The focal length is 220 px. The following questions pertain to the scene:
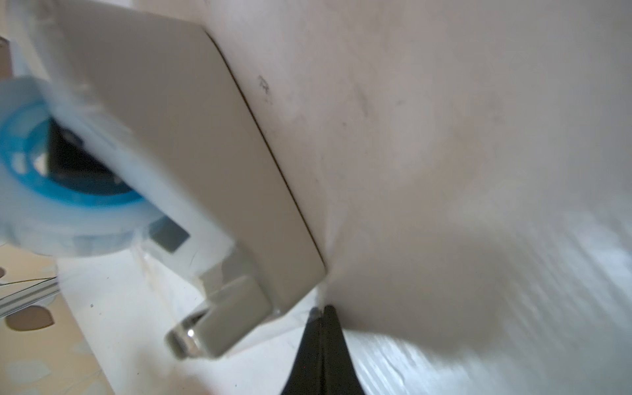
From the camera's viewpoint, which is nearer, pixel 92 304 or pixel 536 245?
pixel 536 245

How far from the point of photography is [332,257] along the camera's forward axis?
0.088 meters

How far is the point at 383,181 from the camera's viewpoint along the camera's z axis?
0.229ft

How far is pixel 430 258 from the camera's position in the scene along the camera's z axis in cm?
6.9

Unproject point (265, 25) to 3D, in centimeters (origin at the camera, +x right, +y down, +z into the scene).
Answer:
(-2.0, -5.4, 7.7)

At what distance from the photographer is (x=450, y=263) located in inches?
2.60

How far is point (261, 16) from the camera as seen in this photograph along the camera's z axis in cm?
7.7

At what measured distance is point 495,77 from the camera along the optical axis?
0.166ft

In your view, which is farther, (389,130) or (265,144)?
(265,144)

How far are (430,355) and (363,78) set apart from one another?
89mm

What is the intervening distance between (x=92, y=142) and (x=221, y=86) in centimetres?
4.2

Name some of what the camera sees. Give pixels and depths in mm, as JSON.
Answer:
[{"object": "tape dispenser", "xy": [211, 164], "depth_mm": 69}]

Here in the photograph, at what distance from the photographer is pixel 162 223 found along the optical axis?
73mm

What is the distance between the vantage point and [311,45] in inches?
2.77

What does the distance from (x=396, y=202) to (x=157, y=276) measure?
217mm

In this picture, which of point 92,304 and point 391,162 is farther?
point 92,304

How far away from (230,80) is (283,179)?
42mm

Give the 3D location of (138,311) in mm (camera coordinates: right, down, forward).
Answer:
(-211, 127, 251)
